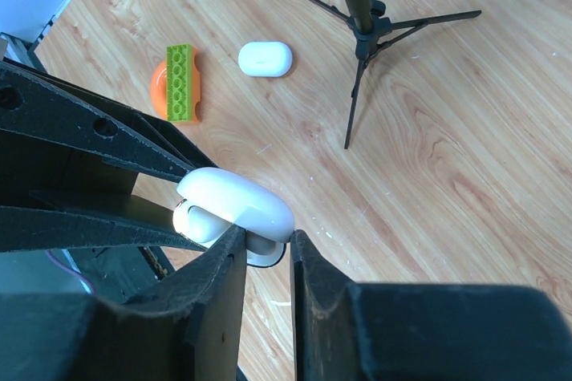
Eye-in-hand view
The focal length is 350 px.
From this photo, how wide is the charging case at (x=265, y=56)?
3.9 cm
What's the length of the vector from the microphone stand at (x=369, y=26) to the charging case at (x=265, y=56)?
14.1 cm
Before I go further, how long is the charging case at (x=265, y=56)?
6.7 cm
